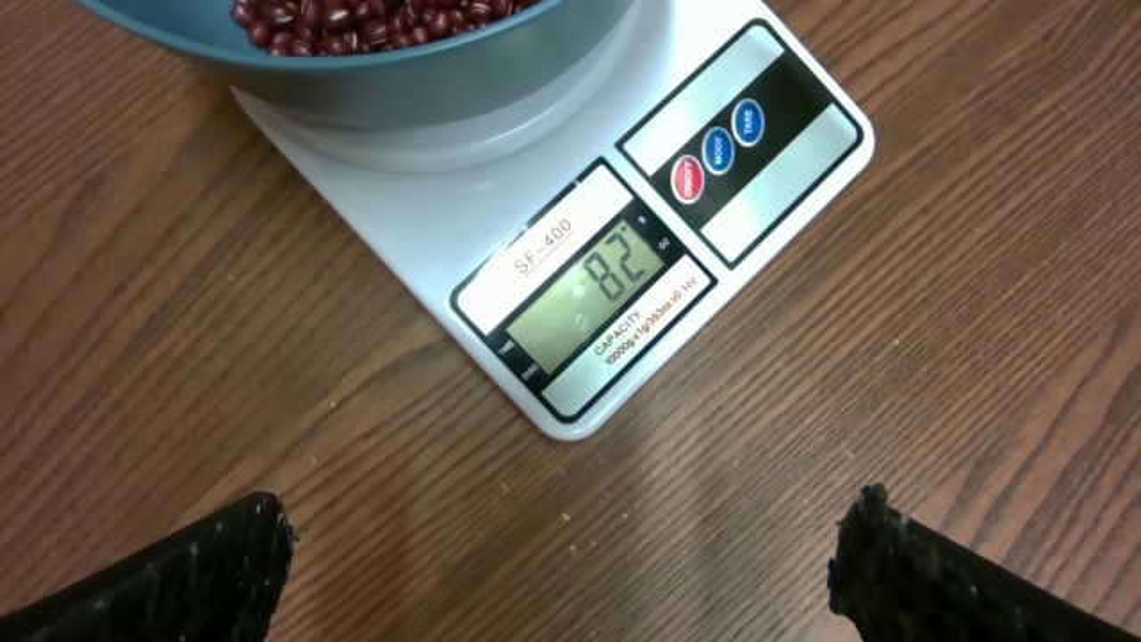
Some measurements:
Q1. Would a person carrying the display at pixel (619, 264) over to the blue bowl at pixel (446, 81) have to move it toward the right or the left side of the photo?
A1. left

Q2. Is the display narrow enough to fit between gripper fingers opened all the way to 4.3 cm?
A2. Yep.

Q3. Given the location of the blue bowl at pixel (446, 81), what camera-frame translation (left/right, up/down, forward/back) would bring the white scale at pixel (573, 216) to it? Report lengths in cm.
A3. left by 3, then up by 2, then back by 6

Q4. Against the display, is the blue bowl at pixel (446, 81) nearer to or farther from the camera? Reply closer or farther.
A4. closer

